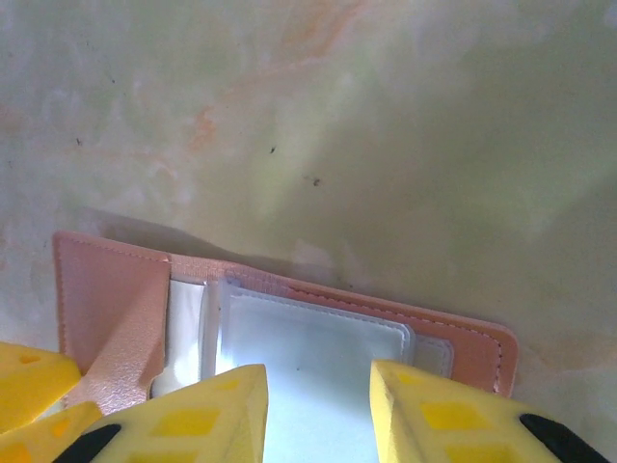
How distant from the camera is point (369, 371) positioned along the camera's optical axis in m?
0.098

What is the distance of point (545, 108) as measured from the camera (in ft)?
0.259

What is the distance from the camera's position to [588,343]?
0.080 meters

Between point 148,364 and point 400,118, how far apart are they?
0.118 meters

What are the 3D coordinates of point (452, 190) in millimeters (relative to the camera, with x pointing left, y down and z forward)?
(-34, -10, 89)

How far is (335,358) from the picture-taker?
0.331 ft

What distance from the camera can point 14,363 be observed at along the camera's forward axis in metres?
0.131

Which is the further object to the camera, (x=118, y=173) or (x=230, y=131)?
(x=118, y=173)

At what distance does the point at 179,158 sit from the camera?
0.414 feet

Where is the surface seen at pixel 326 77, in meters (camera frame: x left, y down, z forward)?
(-0.004, -0.041, 0.100)

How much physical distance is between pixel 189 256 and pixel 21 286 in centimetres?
11.3

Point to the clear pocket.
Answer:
(309, 352)

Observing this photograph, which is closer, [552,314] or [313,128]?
[552,314]

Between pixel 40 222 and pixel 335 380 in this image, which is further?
pixel 40 222

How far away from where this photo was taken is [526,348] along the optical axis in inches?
3.36

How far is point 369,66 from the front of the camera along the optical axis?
3.72 inches

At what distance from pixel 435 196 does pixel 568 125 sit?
0.099ft

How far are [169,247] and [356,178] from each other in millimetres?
73
